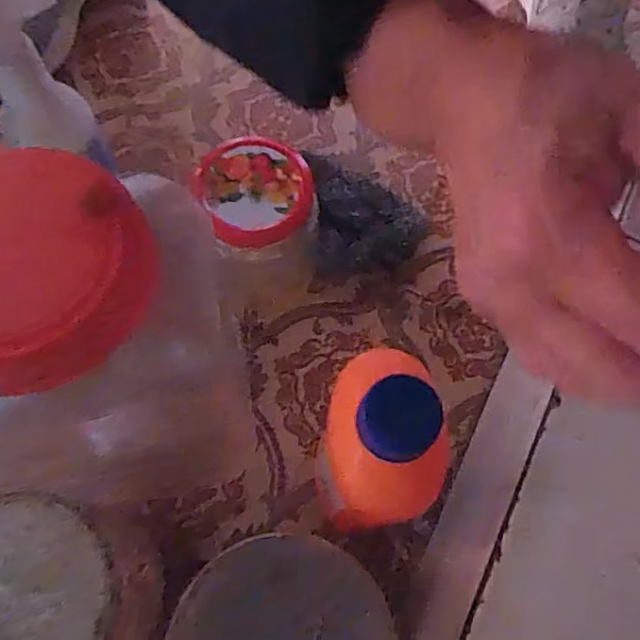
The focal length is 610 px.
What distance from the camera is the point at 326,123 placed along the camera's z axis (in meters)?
0.514

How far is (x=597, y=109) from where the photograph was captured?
0.162 meters

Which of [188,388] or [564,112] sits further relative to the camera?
[188,388]

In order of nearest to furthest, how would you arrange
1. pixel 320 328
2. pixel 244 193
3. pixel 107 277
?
pixel 244 193 < pixel 107 277 < pixel 320 328

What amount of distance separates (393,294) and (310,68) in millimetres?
249

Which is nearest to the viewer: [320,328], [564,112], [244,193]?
[564,112]

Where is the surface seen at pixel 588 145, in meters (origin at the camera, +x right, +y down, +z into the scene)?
(0.071, -0.046, 0.160)

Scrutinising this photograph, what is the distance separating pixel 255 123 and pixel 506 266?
394mm

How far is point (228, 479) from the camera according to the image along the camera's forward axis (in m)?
0.404

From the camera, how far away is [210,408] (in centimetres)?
41.8

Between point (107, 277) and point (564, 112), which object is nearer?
point (564, 112)

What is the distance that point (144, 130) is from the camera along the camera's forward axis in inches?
20.02

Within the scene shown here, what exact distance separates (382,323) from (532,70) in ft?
0.961

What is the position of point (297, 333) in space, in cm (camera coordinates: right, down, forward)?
(-1.6, 1.0, 44.9)

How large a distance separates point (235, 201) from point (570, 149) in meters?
0.221

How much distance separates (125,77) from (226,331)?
0.849 ft

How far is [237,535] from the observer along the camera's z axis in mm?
394

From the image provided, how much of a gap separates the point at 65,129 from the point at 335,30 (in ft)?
0.756

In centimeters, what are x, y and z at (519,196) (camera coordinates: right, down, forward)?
(5.3, -3.3, 16.0)

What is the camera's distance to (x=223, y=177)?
1.157 feet

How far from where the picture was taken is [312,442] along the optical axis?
1.380ft

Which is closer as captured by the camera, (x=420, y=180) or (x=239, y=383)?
(x=239, y=383)

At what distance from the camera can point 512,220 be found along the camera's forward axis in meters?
0.161
